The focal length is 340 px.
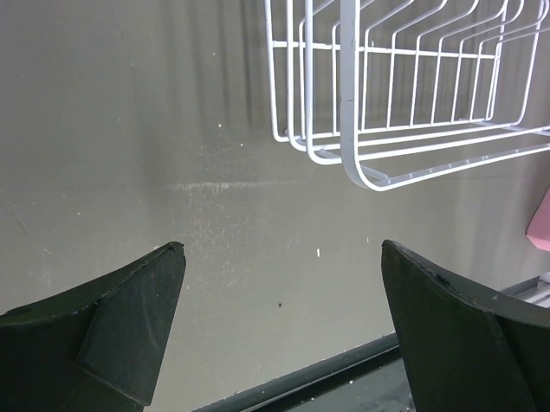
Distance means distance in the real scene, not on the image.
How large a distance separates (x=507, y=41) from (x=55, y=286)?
0.49m

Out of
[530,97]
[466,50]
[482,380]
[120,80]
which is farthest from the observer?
[530,97]

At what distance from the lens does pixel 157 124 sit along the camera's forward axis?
0.21m

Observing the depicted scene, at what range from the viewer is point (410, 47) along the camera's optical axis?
0.30 meters

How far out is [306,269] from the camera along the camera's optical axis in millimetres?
301

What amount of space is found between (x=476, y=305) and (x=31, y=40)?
22.1 centimetres

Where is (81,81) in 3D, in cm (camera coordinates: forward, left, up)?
(18.5, 10.6, 6.8)

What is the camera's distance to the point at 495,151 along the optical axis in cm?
42.1

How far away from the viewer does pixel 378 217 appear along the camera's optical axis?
1.098 ft

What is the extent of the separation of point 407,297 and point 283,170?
16.6cm

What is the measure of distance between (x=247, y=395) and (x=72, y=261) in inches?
7.60

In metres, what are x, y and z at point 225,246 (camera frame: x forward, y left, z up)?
(0.254, 0.037, -0.030)

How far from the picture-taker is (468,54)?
13.26 inches

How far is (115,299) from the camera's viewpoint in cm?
9.1

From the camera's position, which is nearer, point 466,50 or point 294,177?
point 294,177

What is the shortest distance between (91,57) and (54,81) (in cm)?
2.3

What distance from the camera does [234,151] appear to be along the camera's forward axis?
0.24m

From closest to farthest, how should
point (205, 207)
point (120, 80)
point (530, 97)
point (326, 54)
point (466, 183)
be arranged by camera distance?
1. point (120, 80)
2. point (205, 207)
3. point (326, 54)
4. point (466, 183)
5. point (530, 97)

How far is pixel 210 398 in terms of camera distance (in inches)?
10.97

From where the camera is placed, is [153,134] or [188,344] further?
[188,344]

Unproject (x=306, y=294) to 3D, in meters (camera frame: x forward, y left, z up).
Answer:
(0.308, -0.028, -0.081)

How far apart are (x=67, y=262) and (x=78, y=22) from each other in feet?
0.44

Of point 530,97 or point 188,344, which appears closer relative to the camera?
point 188,344
